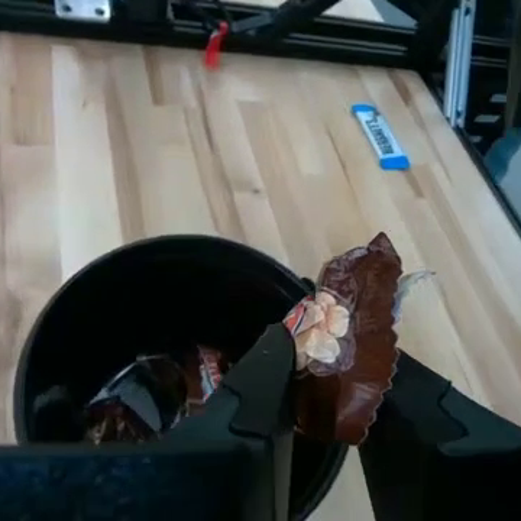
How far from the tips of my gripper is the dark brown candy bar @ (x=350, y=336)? Something like 2.4 centimetres.
